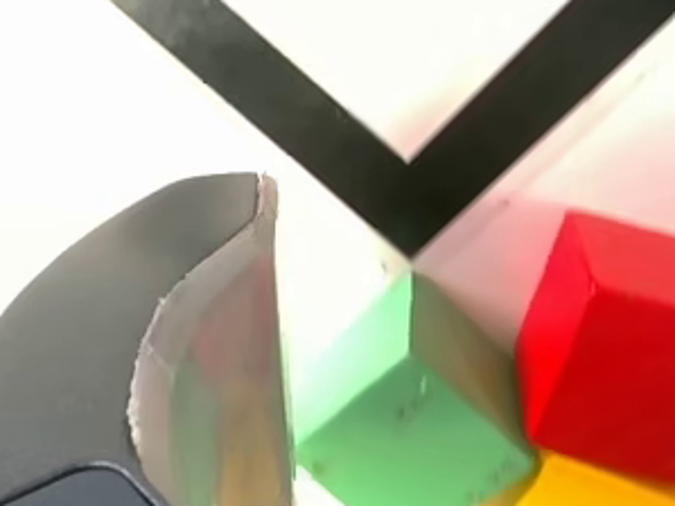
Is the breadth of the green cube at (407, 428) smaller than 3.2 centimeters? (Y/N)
N
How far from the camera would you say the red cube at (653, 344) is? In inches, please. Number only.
6.7
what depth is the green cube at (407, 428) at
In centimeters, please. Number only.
18.9
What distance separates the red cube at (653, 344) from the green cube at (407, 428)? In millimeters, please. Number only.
52
